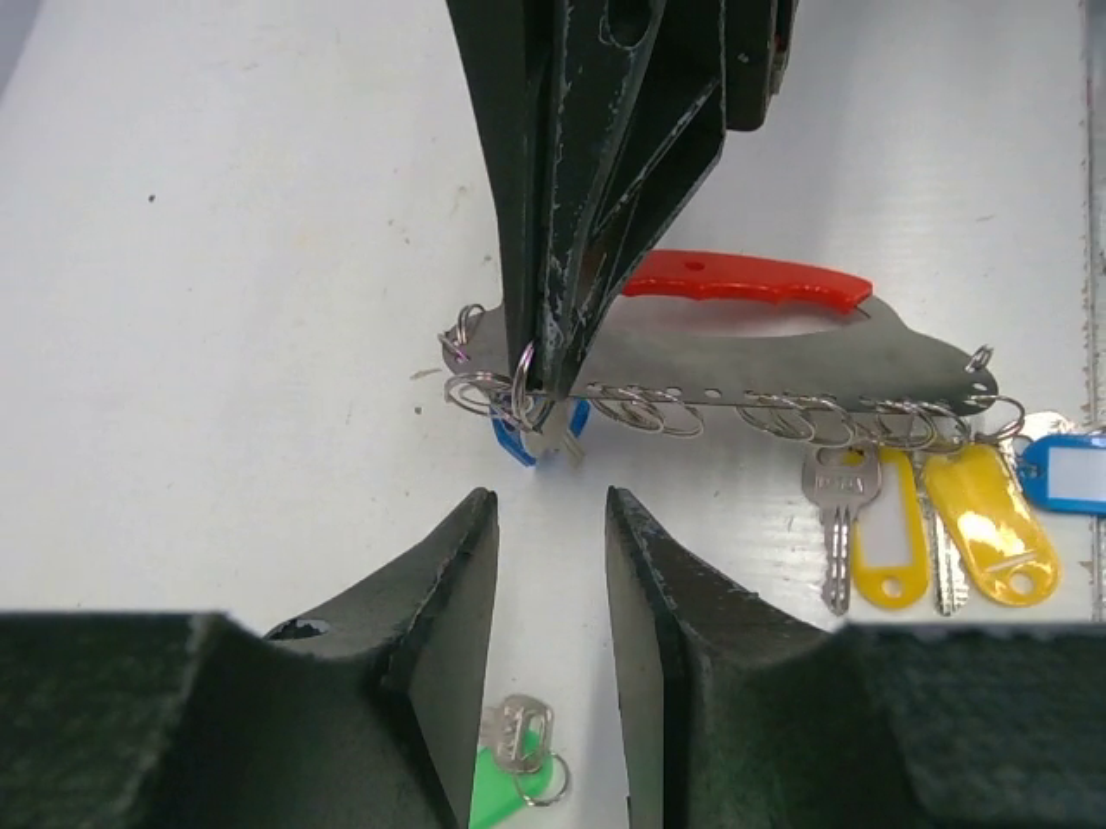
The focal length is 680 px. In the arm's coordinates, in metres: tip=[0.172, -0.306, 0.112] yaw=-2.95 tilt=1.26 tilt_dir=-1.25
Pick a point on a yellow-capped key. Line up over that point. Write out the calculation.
Yellow-capped key: at (1011, 562)
Spot straight below the gripper: (660, 563)
Gap right in the image ≈ 0.102 m
Gap up in the image ≈ -0.005 m
Image right, in the arm's axes = (cos(yaw), sin(yaw)) = (cos(-2.95), sin(-2.95)) = (-0.982, -0.190)
Image up, in the arm's axes = (-sin(yaw), cos(yaw)) = (0.190, -0.982)
Move = gap right · image right + gap up · image up = 0.102 · (-0.982, -0.190) + (-0.005) · (0.190, -0.982) = (-0.101, -0.014) m
New position = tip + move = (0.172, -0.306) + (-0.101, -0.014) = (0.071, -0.320) m
Length of the move = √((-0.101)² + (-0.014)²) = 0.102 m
Already lined up (within 0.02 m)? 0.102 ≥ 0.02, so no
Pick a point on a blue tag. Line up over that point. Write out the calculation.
Blue tag: at (1061, 467)
Spot straight below the gripper: (660, 563)
Gap right in the image ≈ 0.119 m
Gap up in the image ≈ 0.021 m
Image right, in the arm's axes = (cos(yaw), sin(yaw)) = (cos(-2.95), sin(-2.95)) = (-0.982, -0.190)
Image up, in the arm's axes = (-sin(yaw), cos(yaw)) = (0.190, -0.982)
Move = gap right · image right + gap up · image up = 0.119 · (-0.982, -0.190) + 0.021 · (0.190, -0.982) = (-0.113, -0.043) m
New position = tip + move = (0.172, -0.306) + (-0.113, -0.043) = (0.059, -0.349) m
Length of the move = √((-0.113)² + (-0.043)²) = 0.121 m
Already lined up (within 0.02 m)? 0.121 ≥ 0.02, so no
